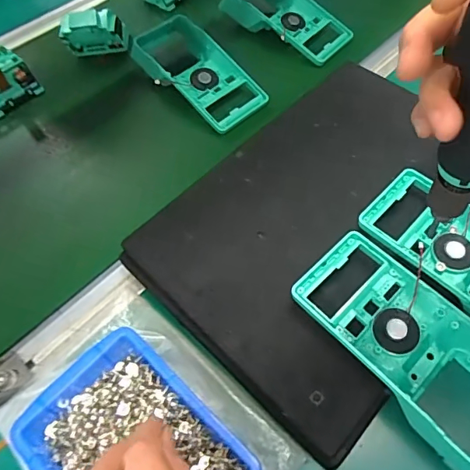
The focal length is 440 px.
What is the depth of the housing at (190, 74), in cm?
55.0
